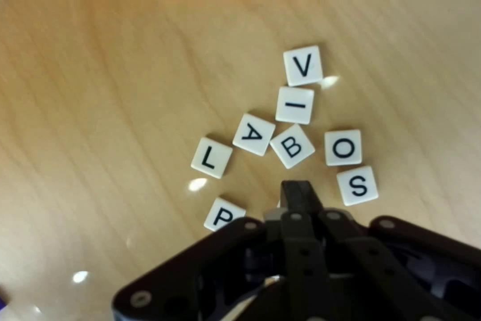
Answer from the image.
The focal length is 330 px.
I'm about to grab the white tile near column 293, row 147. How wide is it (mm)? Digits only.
19
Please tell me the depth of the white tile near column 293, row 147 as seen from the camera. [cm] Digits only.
17.9
